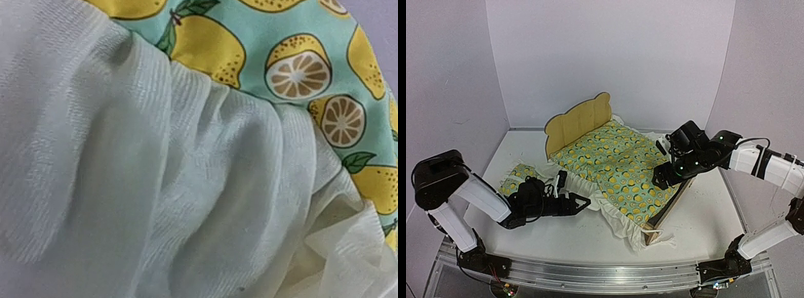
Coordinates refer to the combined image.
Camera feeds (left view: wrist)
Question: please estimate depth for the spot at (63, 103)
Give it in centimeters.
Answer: 6.6 centimeters

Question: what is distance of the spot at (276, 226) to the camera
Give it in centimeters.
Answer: 9.4 centimeters

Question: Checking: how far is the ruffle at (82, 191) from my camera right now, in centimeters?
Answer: 7.0 centimeters

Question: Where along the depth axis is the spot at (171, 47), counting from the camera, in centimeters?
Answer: 8.3 centimeters

